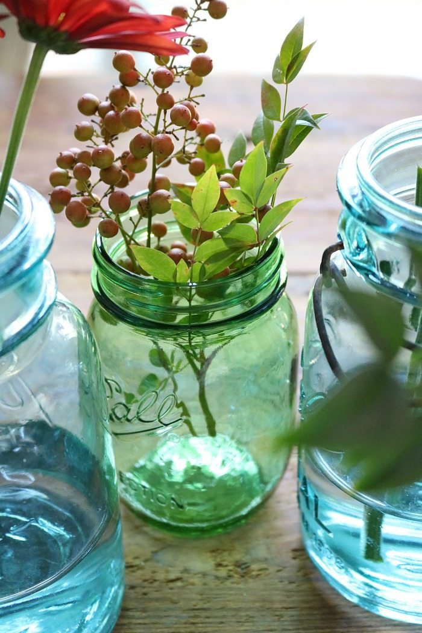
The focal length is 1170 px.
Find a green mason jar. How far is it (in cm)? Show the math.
Location: (195, 386)
Edge pixels: (175, 224), (210, 533)
Apparent size = sqrt((210 - 175)^2 + (533 - 224)^2) = 311 px
Real size ≈ 13.0 cm
Depth = focal length * real size / apparent size = 1170 * 13.0 / 311 = 48.9 cm
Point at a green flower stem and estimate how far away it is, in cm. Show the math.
Location: (372, 534)
Edge pixels: (372, 507), (373, 561)
Apparent size = sqrt((373 - 372)^2 + (561 - 507)^2) = 54 px
Real size ≈ 2.2 cm
Depth = focal length * real size / apparent size = 1170 * 2.2 / 54 = 47.7 cm
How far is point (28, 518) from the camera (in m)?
0.478
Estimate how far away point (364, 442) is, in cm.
28.5
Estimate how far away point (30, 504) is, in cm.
47.8
